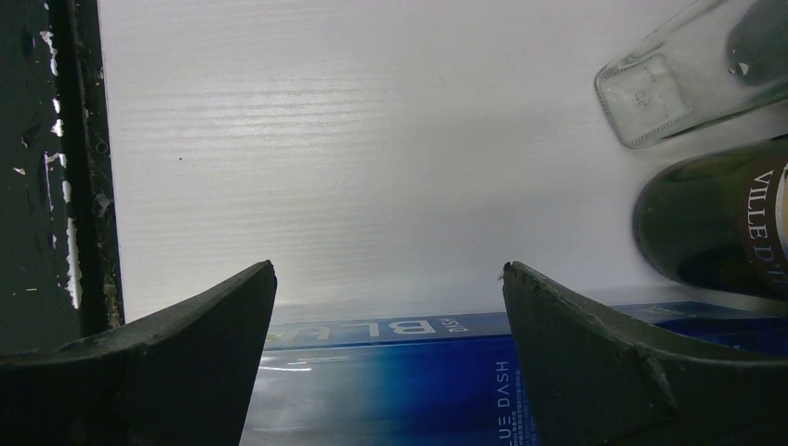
forward gap from the jaw tips along the tool axis to the wine bottle at [710, 220]:
3.4 cm.
required lateral move for the wine bottle at [710, 220]:
Right.
